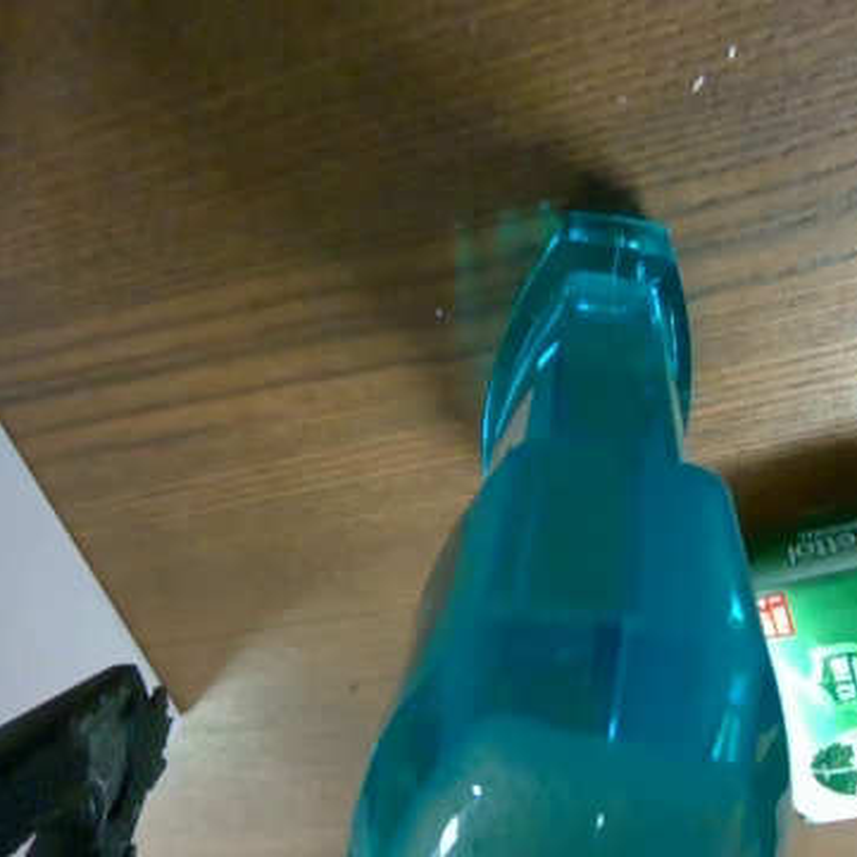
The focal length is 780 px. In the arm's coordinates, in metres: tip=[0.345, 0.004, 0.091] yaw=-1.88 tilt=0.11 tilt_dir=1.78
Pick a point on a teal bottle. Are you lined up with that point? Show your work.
Teal bottle: at (582, 739)
Spot straight below the gripper: (569, 375)
Gap right in the image ≈ 0.008 m
Gap up in the image ≈ 0.032 m (as if seen from straight overhead; perspective puts the point's pixel below the landing spot)
Image right, in the arm's axes = (cos(yaw), sin(yaw)) = (cos(-1.88), sin(-1.88)) = (-0.304, -0.953)
Image up, in the arm's axes = (-sin(yaw), cos(yaw)) = (0.953, -0.304)
Move = gap right * image right + gap up * image up = 0.008 * (-0.304, -0.953) + 0.032 * (0.953, -0.304) = (0.028, -0.017) m
Goal = tip + move = (0.345, 0.004) + (0.028, -0.017) = (0.373, -0.013) m
Length of the move = sqrt(0.028^2 + (-0.017)^2) = 0.033 m
Lined up (within 0.02 m)? 0.033 >= 0.02, so no
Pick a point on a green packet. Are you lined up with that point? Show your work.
Green packet: at (855, 572)
Spot straight below the gripper: (569, 375)
Gap right in the image ≈ 0.066 m
Gap up in the image ≈ -0.033 m
Image right, in the arm's axes = (cos(yaw), sin(yaw)) = (cos(-1.88), sin(-1.88)) = (-0.304, -0.953)
Image up, in the arm's axes = (-sin(yaw), cos(yaw)) = (0.953, -0.304)
Move = gap right * image right + gap up * image up = 0.066 * (-0.304, -0.953) + (-0.033) * (0.953, -0.304) = (-0.052, -0.053) m
Goal = tip + move = (0.345, 0.004) + (-0.052, -0.053) = (0.293, -0.049) m
Length of the move = sqrt((-0.052)^2 + (-0.053)^2) = 0.074 m
Lined up (within 0.02 m)? 0.074 >= 0.02, so no
